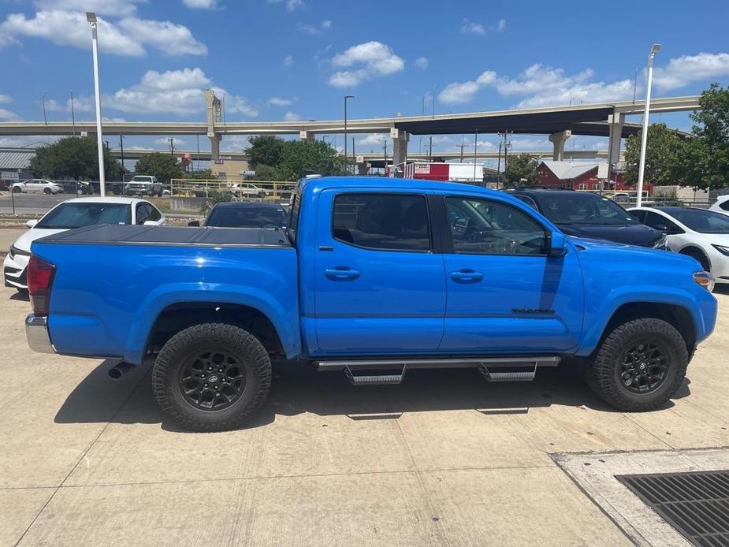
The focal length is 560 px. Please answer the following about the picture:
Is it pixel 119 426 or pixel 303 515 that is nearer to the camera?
pixel 303 515

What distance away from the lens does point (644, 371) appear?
15.5 feet

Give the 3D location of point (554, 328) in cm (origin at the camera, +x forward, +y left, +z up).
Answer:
(445, -152, -44)

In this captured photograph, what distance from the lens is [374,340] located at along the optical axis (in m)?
4.23

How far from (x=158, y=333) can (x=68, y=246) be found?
908 mm

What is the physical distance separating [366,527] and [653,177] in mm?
50727

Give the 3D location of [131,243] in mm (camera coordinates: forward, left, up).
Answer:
(3963, 1663, 211)

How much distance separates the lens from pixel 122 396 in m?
4.84

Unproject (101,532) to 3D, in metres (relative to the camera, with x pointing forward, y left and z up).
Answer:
(2.98, 1.41, -1.39)

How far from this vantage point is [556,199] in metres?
9.64

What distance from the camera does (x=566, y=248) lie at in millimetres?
4352

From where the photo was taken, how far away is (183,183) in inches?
2219

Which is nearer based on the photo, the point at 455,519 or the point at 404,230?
the point at 455,519

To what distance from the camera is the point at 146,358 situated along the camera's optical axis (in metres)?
4.22

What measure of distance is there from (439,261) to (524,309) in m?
0.80

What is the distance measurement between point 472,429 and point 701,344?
13.4 ft

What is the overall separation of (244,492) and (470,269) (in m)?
2.25

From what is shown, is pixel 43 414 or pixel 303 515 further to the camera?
pixel 43 414

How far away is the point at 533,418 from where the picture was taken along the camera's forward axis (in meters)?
4.60

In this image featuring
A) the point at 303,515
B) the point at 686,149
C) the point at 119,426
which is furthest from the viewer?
the point at 686,149

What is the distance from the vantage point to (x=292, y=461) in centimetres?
379

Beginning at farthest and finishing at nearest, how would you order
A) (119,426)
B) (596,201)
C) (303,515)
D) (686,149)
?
1. (686,149)
2. (596,201)
3. (119,426)
4. (303,515)

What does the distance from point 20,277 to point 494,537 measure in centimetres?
771
